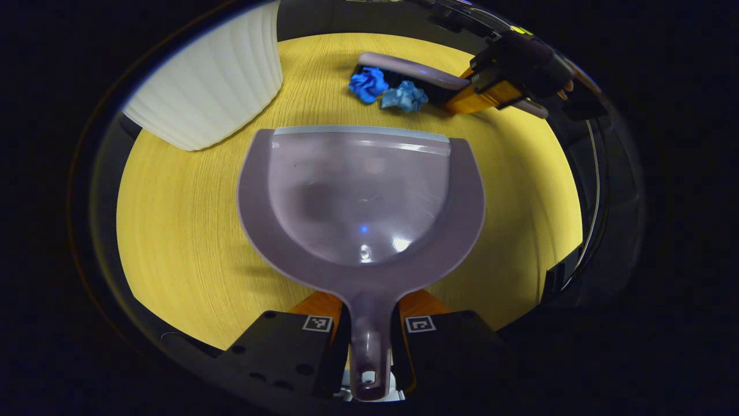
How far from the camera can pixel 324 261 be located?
0.132 meters

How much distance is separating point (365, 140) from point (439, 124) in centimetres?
11.0

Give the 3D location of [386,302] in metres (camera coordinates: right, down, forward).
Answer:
(0.011, 0.062, 0.098)

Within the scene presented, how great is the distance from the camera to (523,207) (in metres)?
0.192

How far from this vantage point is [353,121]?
16.9 cm

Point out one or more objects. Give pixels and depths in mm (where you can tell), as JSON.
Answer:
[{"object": "yellow desktop", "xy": [185, 231]}, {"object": "mauve broom", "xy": [404, 66]}, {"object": "mauve dustpan", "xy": [361, 202], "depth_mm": 147}, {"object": "white ribbed garbage bin", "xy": [207, 86]}]

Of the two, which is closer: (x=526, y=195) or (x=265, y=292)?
(x=265, y=292)

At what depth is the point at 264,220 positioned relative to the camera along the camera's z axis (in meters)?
0.123

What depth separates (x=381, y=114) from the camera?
17.7cm

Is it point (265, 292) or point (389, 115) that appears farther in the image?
point (389, 115)

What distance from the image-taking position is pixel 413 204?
0.150 meters

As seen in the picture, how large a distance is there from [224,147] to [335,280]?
19.2 cm

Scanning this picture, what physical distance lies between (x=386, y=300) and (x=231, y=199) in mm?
161

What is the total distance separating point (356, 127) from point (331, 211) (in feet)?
0.281

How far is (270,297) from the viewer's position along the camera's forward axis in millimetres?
128

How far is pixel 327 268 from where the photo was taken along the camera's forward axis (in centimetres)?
12.4

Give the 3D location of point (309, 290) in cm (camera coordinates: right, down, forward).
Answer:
(-4.9, 7.4, 13.5)
